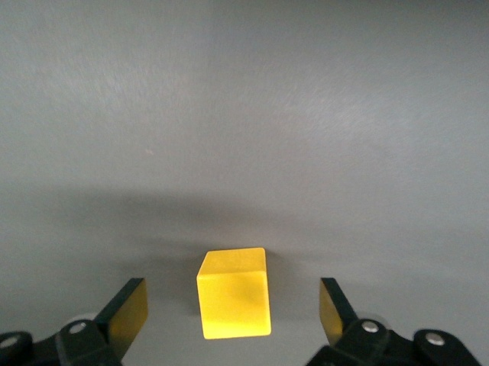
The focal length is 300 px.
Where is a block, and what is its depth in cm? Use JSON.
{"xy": [233, 293], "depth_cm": 20.6}
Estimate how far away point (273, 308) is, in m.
0.26
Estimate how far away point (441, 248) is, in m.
0.26
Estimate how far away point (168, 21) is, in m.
0.23
